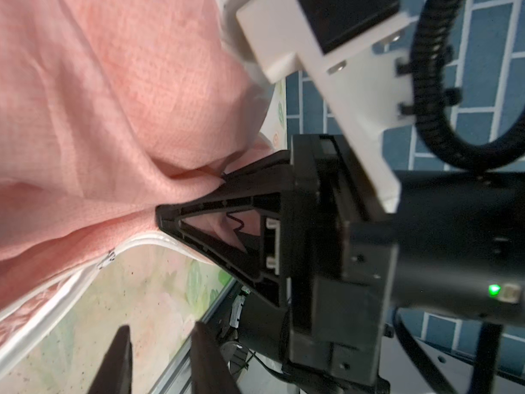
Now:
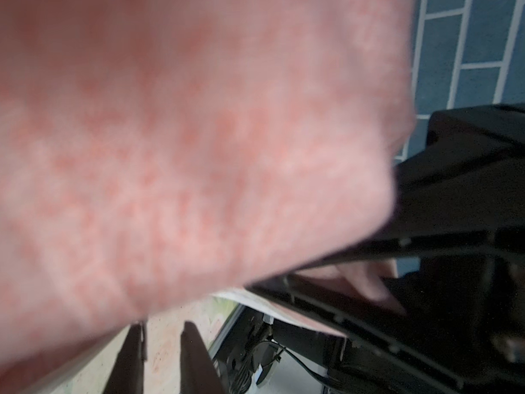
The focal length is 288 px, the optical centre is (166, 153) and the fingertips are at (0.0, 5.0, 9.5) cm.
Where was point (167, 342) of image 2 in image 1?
[146, 332]
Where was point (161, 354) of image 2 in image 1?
[142, 342]
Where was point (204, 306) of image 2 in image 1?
[177, 306]
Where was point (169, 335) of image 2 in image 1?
[148, 326]
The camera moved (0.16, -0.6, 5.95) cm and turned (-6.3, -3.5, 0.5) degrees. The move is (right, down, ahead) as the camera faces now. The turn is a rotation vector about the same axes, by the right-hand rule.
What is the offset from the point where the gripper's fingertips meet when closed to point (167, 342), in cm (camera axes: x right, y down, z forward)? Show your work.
Same point in image 1: (146, 332)
Lens distortion: small
Corrected for the turn = (146, 332) rotated by (6.3, 3.5, -0.5) degrees = (166, 291)
Disparity in y = 291 − 342 = -51 px
Pixels from centre = 291 − 153 = 138 px
Depth = (focal length × move down − pixels from centre × move ahead) ÷ disparity = (288 × (-0.6) − 138 × 5.95) ÷ (-51) = (-172.8 − 821.1) ÷ (-51) = -993.9 ÷ (-51) = 19.5 cm
Right of the camera ≈ 0.1 cm
Down from the camera ≈ 12.0 cm
Offset = (right, down, depth) − fingertips = (0.1, 12.0, 19.5) − (0.0, 5.0, 9.5) = (0.1, 7.0, 10.0) cm
Between the fingers? no
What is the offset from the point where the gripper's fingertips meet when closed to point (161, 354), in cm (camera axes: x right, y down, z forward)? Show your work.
Same point in image 1: (142, 342)
Lens distortion: small
Corrected for the turn = (142, 342) rotated by (6.3, 3.5, -0.5) degrees = (162, 299)
Disparity in y = 299 − 354 = -55 px
Pixels from centre = 299 − 153 = 146 px
Depth = (focal length × move down − pixels from centre × move ahead) ÷ disparity = (288 × (-0.6) − 146 × 5.95) ÷ (-55) = (-172.8 − 868.7) ÷ (-55) = -1041.5 ÷ (-55) = 18.9 cm
Right of the camera ≈ -0.3 cm
Down from the camera ≈ 12.3 cm
Offset = (right, down, depth) − fingertips = (-0.3, 12.3, 18.9) − (0.0, 5.0, 9.5) = (-0.3, 7.3, 9.4) cm
Between the fingers? no
